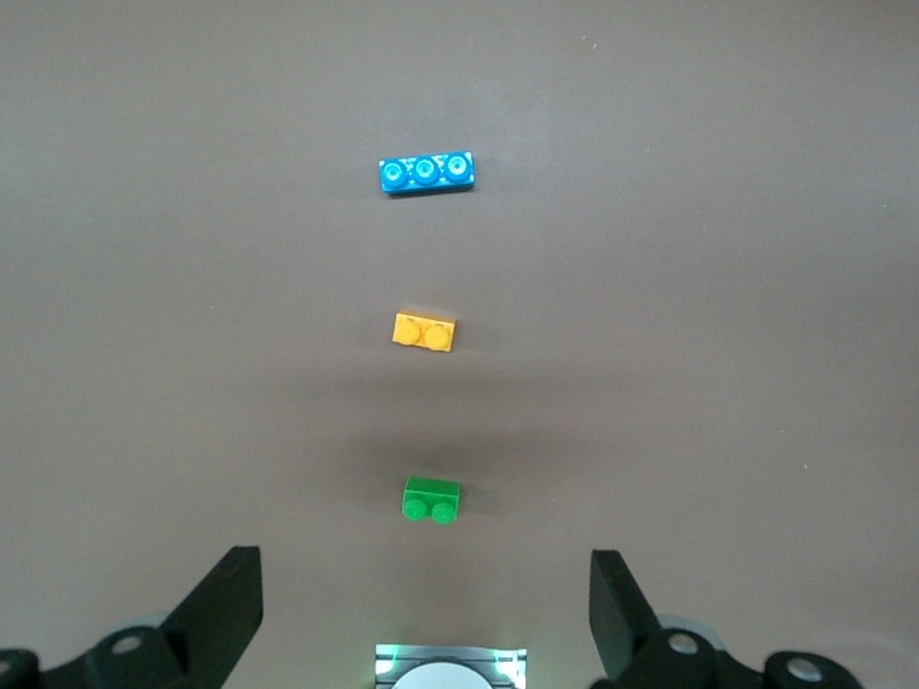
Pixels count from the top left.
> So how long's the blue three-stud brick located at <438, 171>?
around 3.6in
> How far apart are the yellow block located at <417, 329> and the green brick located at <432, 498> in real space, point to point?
around 7.6in
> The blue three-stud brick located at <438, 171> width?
around 1.4in
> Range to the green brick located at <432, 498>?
around 24.7in
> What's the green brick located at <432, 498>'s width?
around 1.6in
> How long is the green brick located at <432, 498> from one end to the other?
around 2.4in
